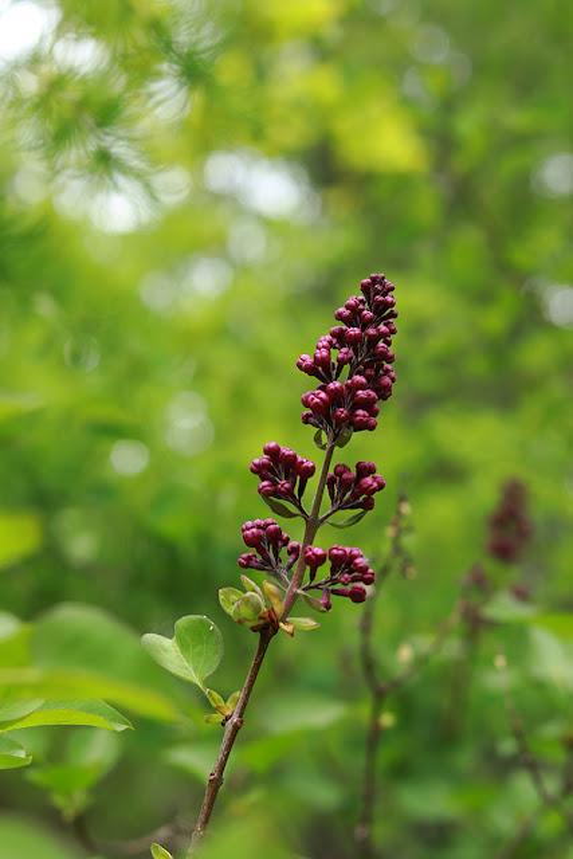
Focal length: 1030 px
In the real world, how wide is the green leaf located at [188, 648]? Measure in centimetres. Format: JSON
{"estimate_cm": 2.2}
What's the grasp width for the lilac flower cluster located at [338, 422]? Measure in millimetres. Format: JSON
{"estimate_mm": 41}
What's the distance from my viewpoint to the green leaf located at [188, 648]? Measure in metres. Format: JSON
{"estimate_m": 0.337}
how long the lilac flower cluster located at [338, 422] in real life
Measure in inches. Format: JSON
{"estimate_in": 4.6}
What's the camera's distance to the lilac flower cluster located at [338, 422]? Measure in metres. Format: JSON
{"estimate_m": 0.338}
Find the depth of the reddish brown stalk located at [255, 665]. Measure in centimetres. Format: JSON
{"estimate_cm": 30.2}
